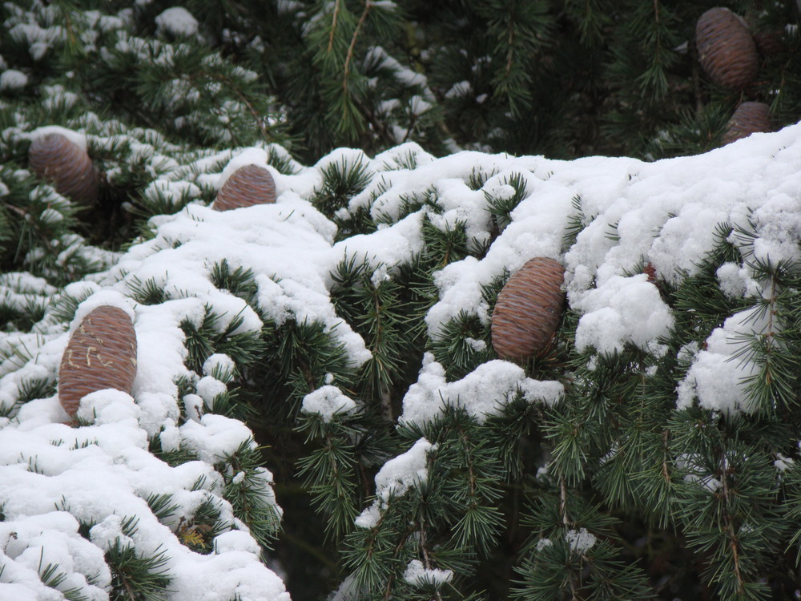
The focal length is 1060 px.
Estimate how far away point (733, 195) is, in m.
0.70
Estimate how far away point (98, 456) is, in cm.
71.8
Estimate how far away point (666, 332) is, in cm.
71.1
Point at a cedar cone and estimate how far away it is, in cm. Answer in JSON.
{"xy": [98, 356], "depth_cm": 77.8}
